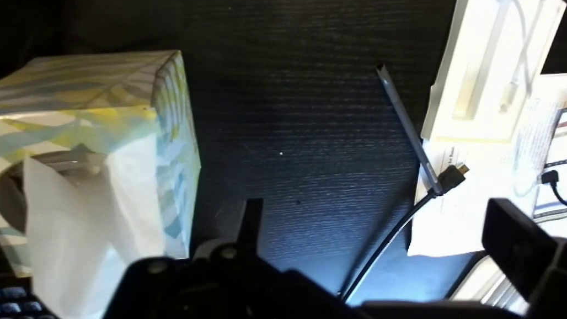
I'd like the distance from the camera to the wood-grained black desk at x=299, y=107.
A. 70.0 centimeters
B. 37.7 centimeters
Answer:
B.
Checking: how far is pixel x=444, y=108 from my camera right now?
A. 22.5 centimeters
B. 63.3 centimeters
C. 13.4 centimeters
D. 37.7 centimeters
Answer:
D.
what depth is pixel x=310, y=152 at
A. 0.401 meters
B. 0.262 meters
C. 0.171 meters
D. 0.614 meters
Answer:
A.
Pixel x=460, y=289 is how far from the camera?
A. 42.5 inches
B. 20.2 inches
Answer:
B.
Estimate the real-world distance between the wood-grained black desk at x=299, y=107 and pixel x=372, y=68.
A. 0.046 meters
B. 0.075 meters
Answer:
B.
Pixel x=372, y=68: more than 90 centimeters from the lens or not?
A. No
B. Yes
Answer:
A.
